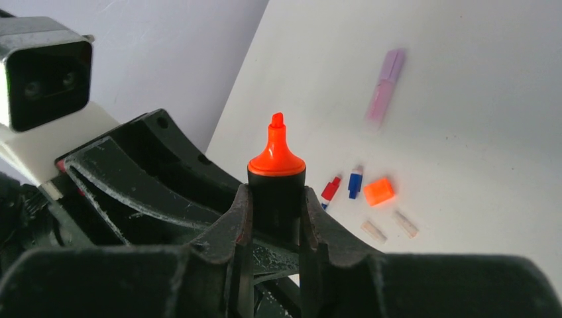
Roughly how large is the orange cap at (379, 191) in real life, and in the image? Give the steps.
Physical size ≈ 3.4 cm
Opposite edges: (366, 197), (391, 186)
Size in the image = √((391 − 366)² + (197 − 186)²) = 27 px
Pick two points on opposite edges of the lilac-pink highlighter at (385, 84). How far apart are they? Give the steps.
Physical size ≈ 10.5 cm
Opposite edges: (371, 124), (398, 49)
Size in the image = √((398 − 371)² + (124 − 49)²) = 80 px
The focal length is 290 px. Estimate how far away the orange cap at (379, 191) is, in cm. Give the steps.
Depth = focal length × physical size ÷ size in the image = 290 × 3.4 ÷ 27 = 36.5 cm
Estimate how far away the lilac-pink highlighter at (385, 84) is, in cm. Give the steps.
Depth = focal length × physical size ÷ size in the image = 290 × 10.5 ÷ 80 = 38.1 cm
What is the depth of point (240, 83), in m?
0.654
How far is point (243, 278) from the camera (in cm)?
8.5
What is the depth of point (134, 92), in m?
0.612
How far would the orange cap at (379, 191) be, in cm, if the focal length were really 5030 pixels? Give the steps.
Depth = focal length × physical size ÷ size in the image = 5030 × 3.4 ÷ 27 = 633.4 cm
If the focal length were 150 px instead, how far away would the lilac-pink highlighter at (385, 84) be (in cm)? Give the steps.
Depth = focal length × physical size ÷ size in the image = 150 × 10.5 ÷ 80 = 19.7 cm
